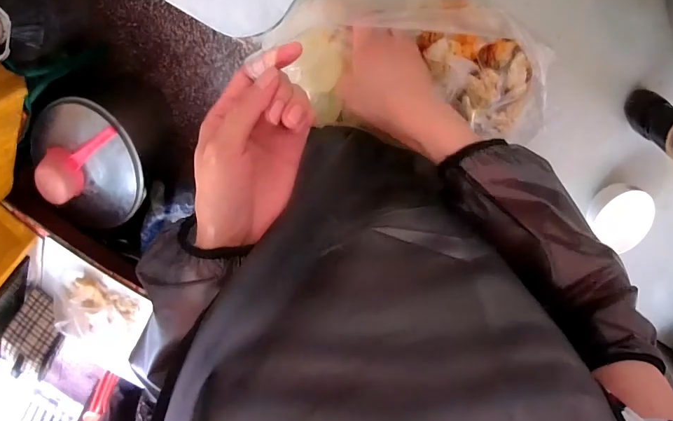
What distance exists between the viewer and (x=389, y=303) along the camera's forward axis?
0.742ft

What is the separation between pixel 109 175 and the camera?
41.84 inches

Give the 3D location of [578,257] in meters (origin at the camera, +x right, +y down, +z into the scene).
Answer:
(0.184, 0.040, 0.292)

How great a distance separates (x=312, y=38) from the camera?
1.221 feet

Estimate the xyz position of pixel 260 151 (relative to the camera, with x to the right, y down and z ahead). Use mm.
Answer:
(-52, -40, 290)

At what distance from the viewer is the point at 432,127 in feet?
1.078

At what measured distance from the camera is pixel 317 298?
0.762 feet

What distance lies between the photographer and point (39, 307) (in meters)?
1.047

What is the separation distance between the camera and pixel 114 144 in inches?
40.55

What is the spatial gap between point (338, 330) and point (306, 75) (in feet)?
0.850

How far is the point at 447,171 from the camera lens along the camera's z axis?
0.325 metres

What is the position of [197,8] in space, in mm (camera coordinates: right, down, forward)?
(-167, -229, 442)

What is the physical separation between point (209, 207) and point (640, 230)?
23.88 inches

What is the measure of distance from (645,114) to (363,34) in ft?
1.248

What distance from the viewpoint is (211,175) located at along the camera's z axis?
0.815 feet
